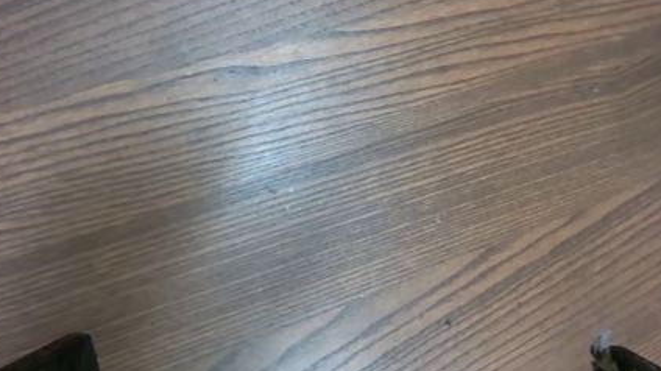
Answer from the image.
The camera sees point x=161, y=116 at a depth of 286 millimetres.
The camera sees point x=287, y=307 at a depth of 308 millimetres.
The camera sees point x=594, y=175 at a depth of 355 millimetres.
